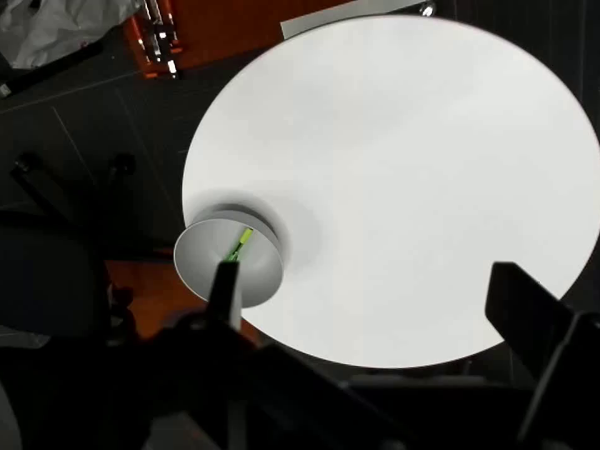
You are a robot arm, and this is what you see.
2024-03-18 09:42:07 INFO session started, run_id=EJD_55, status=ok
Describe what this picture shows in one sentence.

Seen from above, a gray bowl holding a green pen-like object sits near the edge of a round white table, with dark gripper parts in the foreground.

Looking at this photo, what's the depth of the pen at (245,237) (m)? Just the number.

0.720

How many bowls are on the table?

Just one

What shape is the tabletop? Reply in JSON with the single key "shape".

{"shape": "round"}

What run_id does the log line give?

EJD_55

